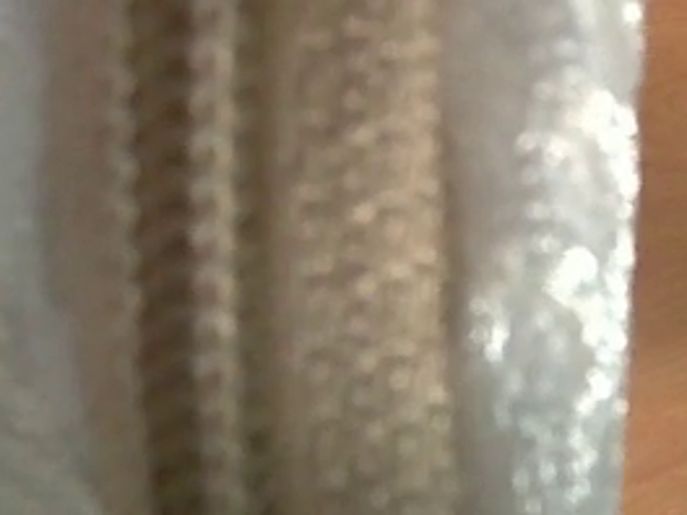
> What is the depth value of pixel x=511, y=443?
Roughly 6.2 centimeters.
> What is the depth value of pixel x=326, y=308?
Roughly 6.2 centimeters.
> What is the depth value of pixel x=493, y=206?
Roughly 6.2 centimeters.
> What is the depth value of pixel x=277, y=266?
Roughly 6.2 centimeters.
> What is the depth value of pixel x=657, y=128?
Roughly 59.0 centimeters.
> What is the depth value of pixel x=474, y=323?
Roughly 6.2 centimeters.
